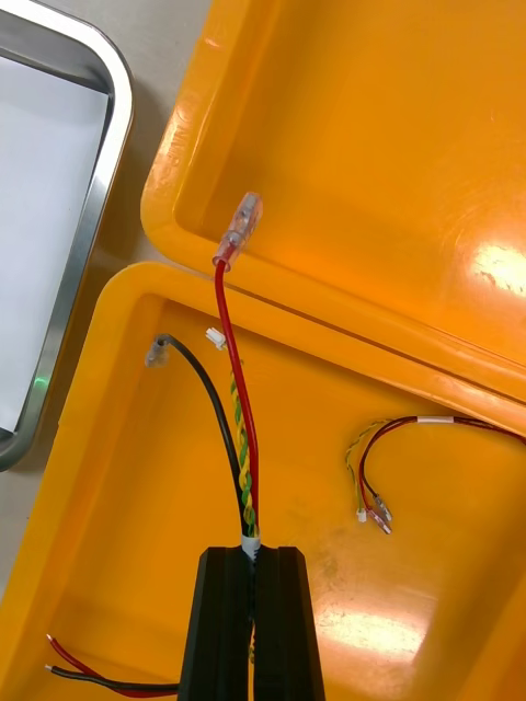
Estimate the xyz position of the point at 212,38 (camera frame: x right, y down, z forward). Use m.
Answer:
(-0.018, -0.134, 0.183)

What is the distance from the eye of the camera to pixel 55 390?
0.277 meters

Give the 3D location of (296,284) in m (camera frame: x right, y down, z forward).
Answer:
(0.020, -0.031, 0.203)

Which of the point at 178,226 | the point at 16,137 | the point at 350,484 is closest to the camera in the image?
the point at 178,226

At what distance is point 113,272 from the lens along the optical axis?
10.54 inches

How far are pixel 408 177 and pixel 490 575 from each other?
0.280m

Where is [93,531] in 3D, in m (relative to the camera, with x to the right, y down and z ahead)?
(-0.110, 0.125, 0.295)

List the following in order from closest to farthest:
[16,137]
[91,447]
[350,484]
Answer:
[91,447]
[16,137]
[350,484]

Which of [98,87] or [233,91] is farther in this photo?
[98,87]

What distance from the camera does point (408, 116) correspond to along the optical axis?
25.2 cm

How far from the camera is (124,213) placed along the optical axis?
0.859 feet

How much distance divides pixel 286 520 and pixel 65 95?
0.298 meters

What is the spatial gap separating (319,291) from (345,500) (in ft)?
0.525

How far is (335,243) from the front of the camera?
26.4 cm

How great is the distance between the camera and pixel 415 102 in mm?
250

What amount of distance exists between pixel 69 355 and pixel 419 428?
23.2cm

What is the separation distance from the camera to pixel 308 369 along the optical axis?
27.7 centimetres

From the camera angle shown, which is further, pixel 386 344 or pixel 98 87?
pixel 98 87

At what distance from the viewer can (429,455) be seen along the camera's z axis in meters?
0.289

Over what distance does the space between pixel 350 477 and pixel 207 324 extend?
0.139m

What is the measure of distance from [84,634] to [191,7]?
41.6cm

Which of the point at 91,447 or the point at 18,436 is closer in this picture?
the point at 91,447

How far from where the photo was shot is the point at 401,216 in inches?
10.29
